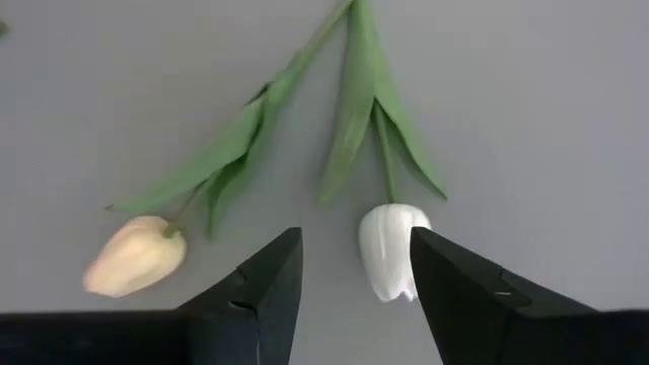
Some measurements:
### Does the thin stem seen at <379, 116> sit within 0.02 m of the gripper's aim axis? True or false?
false

### Judging by the photo, is the thin stem seen at <379, 116> more to the left or more to the right than the white artificial tulip seen at <140, 254>?
right

### On screen, is the smooth leaf seen at <357, 87> positioned down or up compared with the white artificial tulip seen at <140, 254>?
up

### In relation to the smooth leaf seen at <357, 87>, is the white artificial tulip seen at <140, 254> right or left in the image?
left

